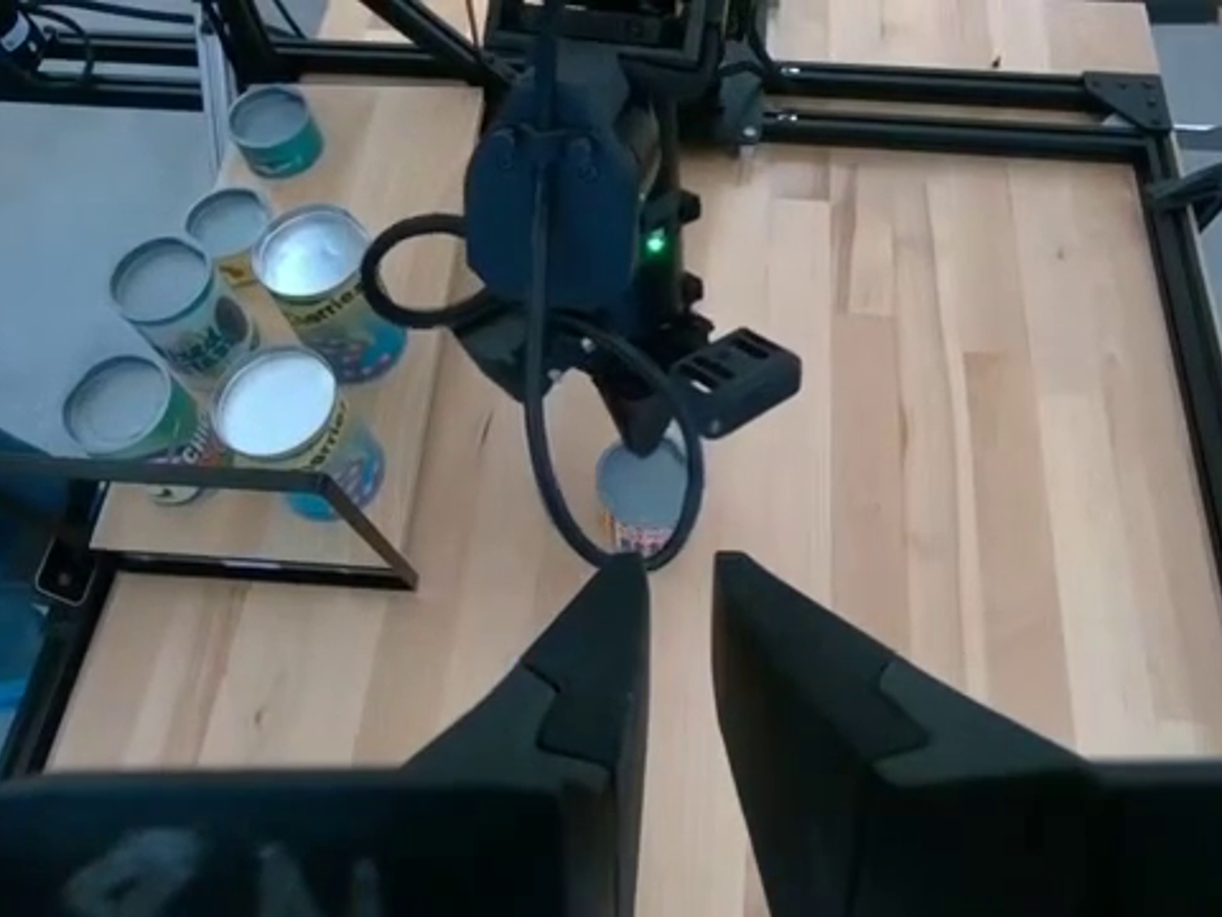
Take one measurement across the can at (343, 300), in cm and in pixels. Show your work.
True size: about 11.2 cm
Endpoints: (286, 215), (388, 368)
Size in the image = sqrt((388 - 286)^2 + (368 - 215)^2) = 184 px
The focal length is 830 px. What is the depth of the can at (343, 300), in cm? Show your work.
Distance from the camera = focal length * true size / size in the image = 830 * 11.2 / 184 = 50.5 cm
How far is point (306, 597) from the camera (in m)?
0.541
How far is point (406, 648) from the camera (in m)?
0.523
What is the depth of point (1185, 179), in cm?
61.4
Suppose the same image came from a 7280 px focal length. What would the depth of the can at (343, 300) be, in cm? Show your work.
Distance from the camera = focal length * true size / size in the image = 7280 * 11.2 / 184 = 443.1 cm
